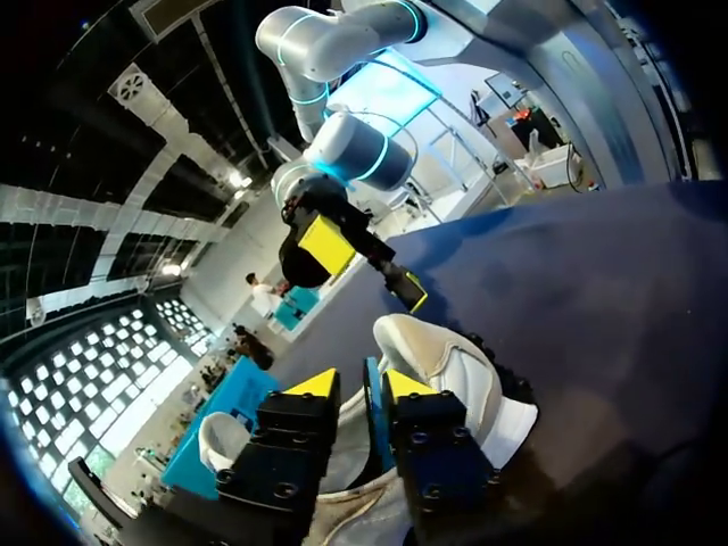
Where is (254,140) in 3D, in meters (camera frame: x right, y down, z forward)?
(-2.883, -3.699, 5.200)

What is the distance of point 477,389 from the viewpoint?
10.5 cm

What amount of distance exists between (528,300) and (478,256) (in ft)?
0.494

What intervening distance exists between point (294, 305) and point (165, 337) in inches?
273.40

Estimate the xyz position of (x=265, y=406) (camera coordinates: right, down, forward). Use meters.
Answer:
(-0.036, 0.048, 0.076)

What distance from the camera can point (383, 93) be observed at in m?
1.549

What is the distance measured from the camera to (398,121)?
1631mm

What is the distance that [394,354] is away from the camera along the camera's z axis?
0.432 ft

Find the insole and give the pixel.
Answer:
(372, 398)

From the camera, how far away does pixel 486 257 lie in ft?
1.028

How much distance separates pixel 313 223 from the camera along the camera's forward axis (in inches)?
6.38

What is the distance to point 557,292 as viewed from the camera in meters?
0.166

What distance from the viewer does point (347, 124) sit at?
0.321 m

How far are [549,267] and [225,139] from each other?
6337mm

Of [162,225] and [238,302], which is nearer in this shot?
[162,225]

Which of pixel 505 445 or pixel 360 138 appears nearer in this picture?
pixel 505 445

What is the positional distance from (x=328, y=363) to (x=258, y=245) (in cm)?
690.0

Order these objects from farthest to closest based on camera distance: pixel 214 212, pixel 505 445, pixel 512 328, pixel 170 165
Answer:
pixel 214 212
pixel 170 165
pixel 512 328
pixel 505 445
